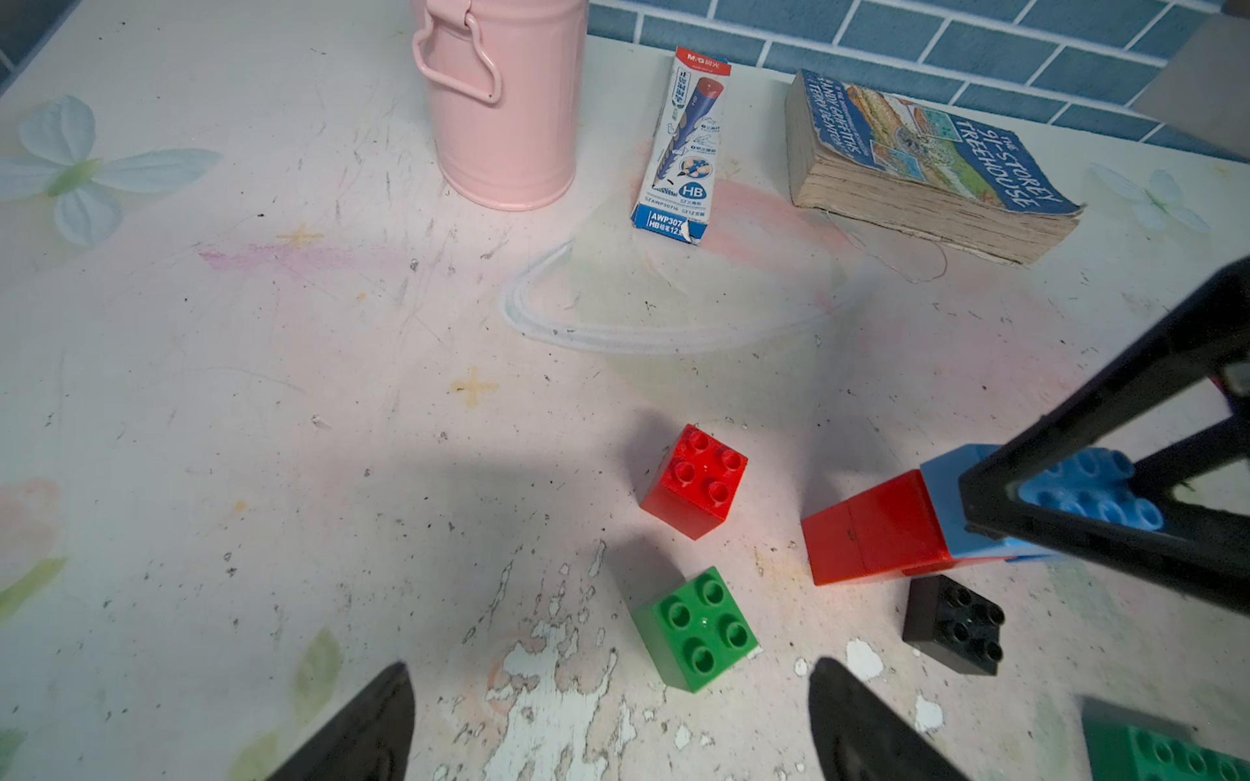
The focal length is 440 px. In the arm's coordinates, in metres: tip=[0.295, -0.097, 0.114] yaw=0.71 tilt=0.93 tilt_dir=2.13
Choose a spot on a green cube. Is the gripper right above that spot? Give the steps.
Green cube: pixel (696, 632)
Spot straight below the gripper: (564, 656)
Gap right in the picture ≈ 0.046 m
Gap up in the picture ≈ 0.008 m
Picture right, in the arm's axes = (cos(yaw), sin(yaw)) = (cos(0.71), sin(0.71)) = (0.758, 0.652)
Picture up, in the arm's axes = (-sin(yaw), cos(yaw)) = (-0.652, 0.758)
Move = gap right * picture right + gap up * picture up = 0.046 * (0.758, 0.652) + 0.008 * (-0.652, 0.758) = (0.030, 0.036) m
Goal = tip + move = (0.295, -0.097) + (0.030, 0.036) = (0.325, -0.061) m
Distance to move = sqrt(0.030^2 + 0.036^2) = 0.047 m
Lined up (within 0.02 m)? 0.047 >= 0.02, so no
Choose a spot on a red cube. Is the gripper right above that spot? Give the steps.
Red cube: pixel (687, 500)
Spot straight below the gripper: (564, 656)
Gap right in the picture ≈ 0.048 m
Gap up in the picture ≈ 0.056 m
Picture right, in the arm's axes = (cos(yaw), sin(yaw)) = (cos(0.71), sin(0.71)) = (0.758, 0.652)
Picture up, in the arm's axes = (-sin(yaw), cos(yaw)) = (-0.652, 0.758)
Move = gap right * picture right + gap up * picture up = 0.048 * (0.758, 0.652) + 0.056 * (-0.652, 0.758) = (0.000, 0.074) m
Goal = tip + move = (0.295, -0.097) + (0.000, 0.074) = (0.295, -0.023) m
Distance to move = sqrt(0.000^2 + 0.074^2) = 0.074 m
Lined up (within 0.02 m)? 0.074 >= 0.02, so no
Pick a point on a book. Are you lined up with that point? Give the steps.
Book: pixel (905, 166)
Spot straight below the gripper: (564, 656)
Gap right in the picture ≈ 0.231 m
Gap up in the picture ≈ 0.293 m
Picture right, in the arm's axes = (cos(yaw), sin(yaw)) = (cos(0.71), sin(0.71)) = (0.758, 0.652)
Picture up, in the arm's axes = (-sin(yaw), cos(yaw)) = (-0.652, 0.758)
Move = gap right * picture right + gap up * picture up = 0.231 * (0.758, 0.652) + 0.293 * (-0.652, 0.758) = (-0.016, 0.373) m
Goal = tip + move = (0.295, -0.097) + (-0.016, 0.373) = (0.279, 0.276) m
Distance to move = sqrt((-0.016)^2 + 0.373^2) = 0.373 m
Lined up (within 0.02 m)? 0.373 >= 0.02, so no
